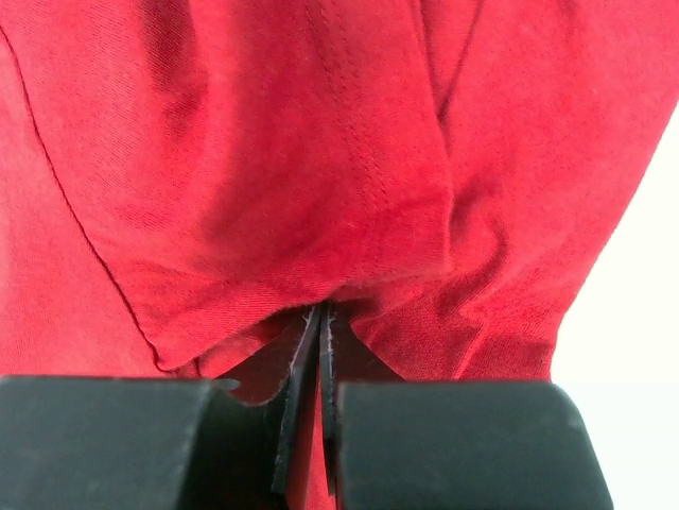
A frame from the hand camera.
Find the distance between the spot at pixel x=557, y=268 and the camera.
About 12.4 cm
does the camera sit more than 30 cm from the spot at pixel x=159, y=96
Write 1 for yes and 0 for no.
0
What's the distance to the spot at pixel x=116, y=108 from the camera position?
About 10.7 cm
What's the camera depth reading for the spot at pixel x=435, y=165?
About 11.1 cm
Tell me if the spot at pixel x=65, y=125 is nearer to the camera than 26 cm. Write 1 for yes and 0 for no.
1
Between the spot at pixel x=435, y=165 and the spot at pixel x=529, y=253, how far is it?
About 3.9 cm
